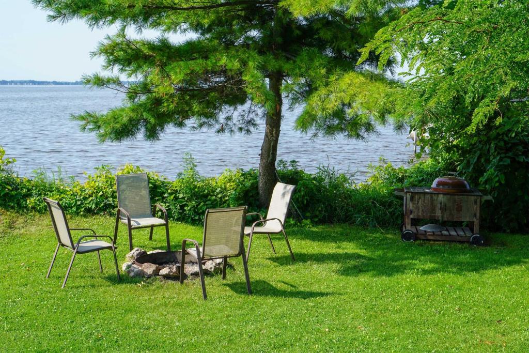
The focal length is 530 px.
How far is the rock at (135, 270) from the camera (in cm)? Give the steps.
Endpoints: (127, 271), (143, 271)
Physical span ≈ 18.0 cm
Span in the image = 143 - 127 = 16 px
Distance = focal length * physical span / span in the image = 530 * 18.0 / 16 = 596.2 cm
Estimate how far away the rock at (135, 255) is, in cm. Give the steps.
Endpoints: (125, 261), (143, 249)
Physical span ≈ 25.4 cm
Span in the image = sqrt((143 - 125)^2 + (261 - 249)^2) = 22 px
Distance = focal length * physical span / span in the image = 530 * 25.4 / 22 = 611.9 cm
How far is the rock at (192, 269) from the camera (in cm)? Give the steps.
Endpoints: (184, 270), (199, 270)
Physical span ≈ 16.1 cm
Span in the image = 199 - 184 = 15 px
Distance = focal length * physical span / span in the image = 530 * 16.1 / 15 = 568.9 cm
